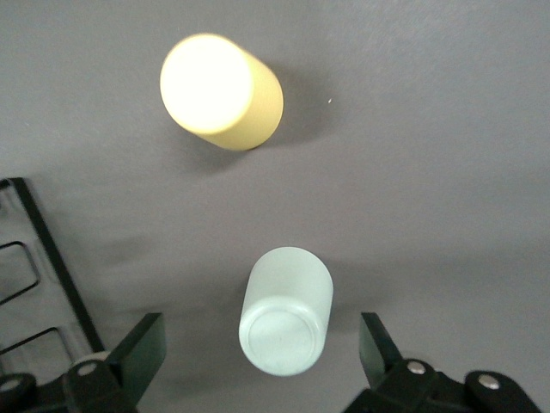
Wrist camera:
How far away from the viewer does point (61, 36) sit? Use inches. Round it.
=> approx. 11 inches
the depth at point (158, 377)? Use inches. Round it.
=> approx. 13 inches
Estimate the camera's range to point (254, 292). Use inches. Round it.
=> approx. 9 inches
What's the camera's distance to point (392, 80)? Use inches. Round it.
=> approx. 10 inches
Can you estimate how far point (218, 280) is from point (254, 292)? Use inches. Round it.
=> approx. 3 inches
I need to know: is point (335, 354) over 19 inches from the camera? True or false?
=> false
